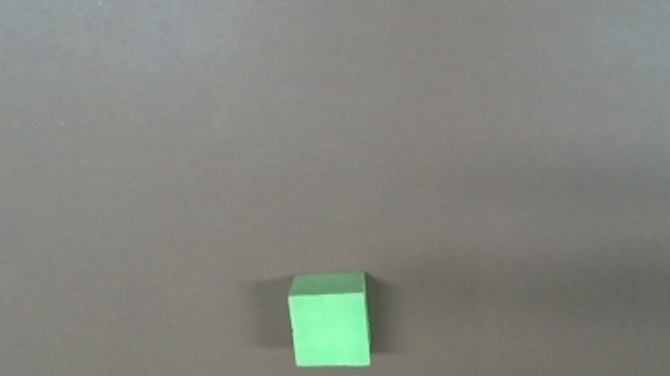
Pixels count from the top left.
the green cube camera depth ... 54.9 cm.
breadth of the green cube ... 6.2 cm.
